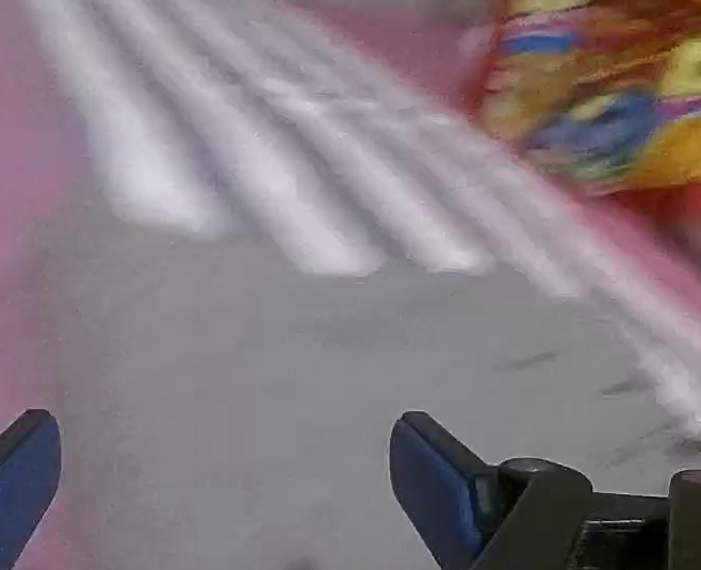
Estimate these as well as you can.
- spatial distance the surface at (x=503, y=11) to the surface at (x=31, y=106) (metres): 0.80
- measured distance the surface at (x=117, y=260) to the surface at (x=271, y=536) (metres): 0.15
- the surface at (x=503, y=11) compared to the surface at (x=271, y=536), nearer: surface at (x=271, y=536)
- farther of the surface at (x=117, y=260) and the surface at (x=34, y=568): surface at (x=117, y=260)
